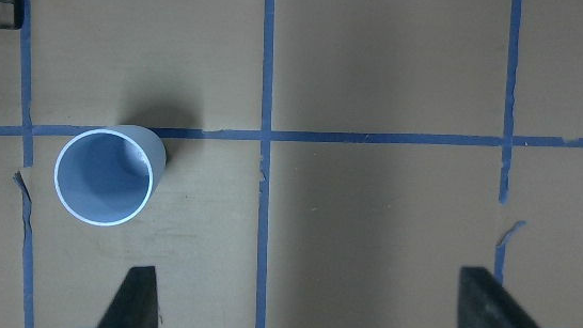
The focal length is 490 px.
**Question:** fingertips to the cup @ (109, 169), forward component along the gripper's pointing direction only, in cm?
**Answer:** 31.3

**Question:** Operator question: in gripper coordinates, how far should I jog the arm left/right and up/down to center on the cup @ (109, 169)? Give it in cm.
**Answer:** 16.3 to the left; 4.2 down

